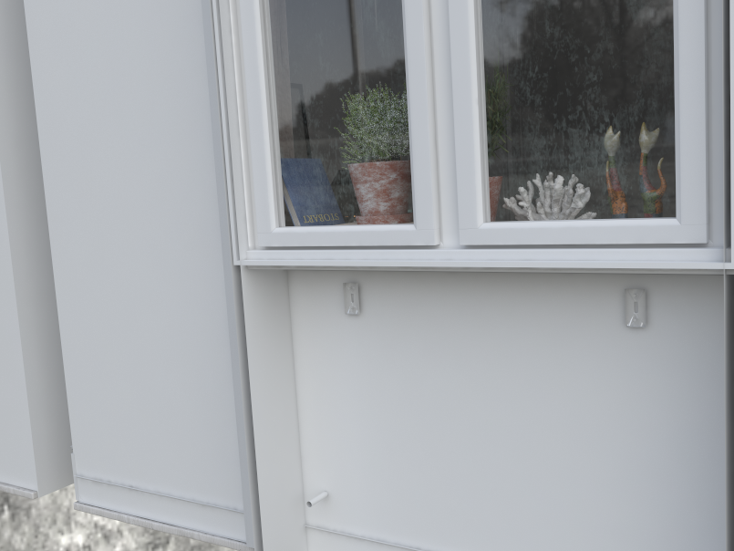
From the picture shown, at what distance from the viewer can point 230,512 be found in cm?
226

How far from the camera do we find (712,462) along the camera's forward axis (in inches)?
60.7

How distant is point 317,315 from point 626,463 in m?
0.80

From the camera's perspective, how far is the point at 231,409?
2202mm

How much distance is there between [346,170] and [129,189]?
820mm

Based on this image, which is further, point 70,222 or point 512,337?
point 70,222

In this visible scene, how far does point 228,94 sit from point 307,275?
473 millimetres

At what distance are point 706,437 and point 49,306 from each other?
83.4 inches

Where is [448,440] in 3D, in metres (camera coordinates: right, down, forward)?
(0.19, 0.38, 1.85)

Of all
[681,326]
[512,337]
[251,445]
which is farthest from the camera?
[251,445]

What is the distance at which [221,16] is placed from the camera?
5.97ft

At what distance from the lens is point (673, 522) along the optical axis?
160 cm

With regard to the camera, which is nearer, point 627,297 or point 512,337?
point 627,297

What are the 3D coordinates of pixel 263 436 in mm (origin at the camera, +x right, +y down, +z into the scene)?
(-252, 390, 1962)

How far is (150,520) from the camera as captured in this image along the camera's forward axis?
2424mm

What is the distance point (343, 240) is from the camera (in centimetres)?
176

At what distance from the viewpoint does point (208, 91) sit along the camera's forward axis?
2094 millimetres

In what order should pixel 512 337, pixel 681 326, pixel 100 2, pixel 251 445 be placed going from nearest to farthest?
pixel 681 326
pixel 512 337
pixel 251 445
pixel 100 2

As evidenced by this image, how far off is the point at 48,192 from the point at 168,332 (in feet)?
2.02

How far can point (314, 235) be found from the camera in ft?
5.92

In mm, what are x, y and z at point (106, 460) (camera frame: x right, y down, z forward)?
(-807, 572, 2513)

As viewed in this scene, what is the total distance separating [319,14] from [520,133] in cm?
53

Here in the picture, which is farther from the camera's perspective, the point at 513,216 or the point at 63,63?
the point at 63,63
